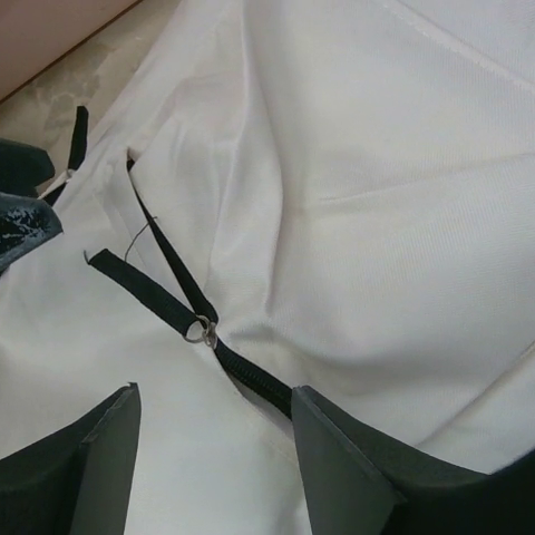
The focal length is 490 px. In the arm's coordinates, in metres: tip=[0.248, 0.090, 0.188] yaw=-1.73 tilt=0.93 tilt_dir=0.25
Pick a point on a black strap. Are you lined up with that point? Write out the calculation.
Black strap: pixel (196, 317)
Spot straight below the gripper: (292, 370)
Gap right in the picture ≈ -0.040 m
Gap up in the picture ≈ 0.023 m
Picture right, in the arm's axes = (cos(yaw), sin(yaw)) = (cos(-1.73), sin(-1.73)) = (-0.159, -0.987)
Picture up, in the arm's axes = (-sin(yaw), cos(yaw)) = (0.987, -0.159)
Move = gap right × picture right + gap up × picture up = -0.040 × (-0.159, -0.987) + 0.023 × (0.987, -0.159) = (0.029, 0.036) m
New position = tip + move = (0.248, 0.090) + (0.029, 0.036) = (0.277, 0.126) m
Distance to move = √(0.029² + 0.036²) = 0.046 m
Lined up (within 0.02 m)? 0.046 ≥ 0.02, so no
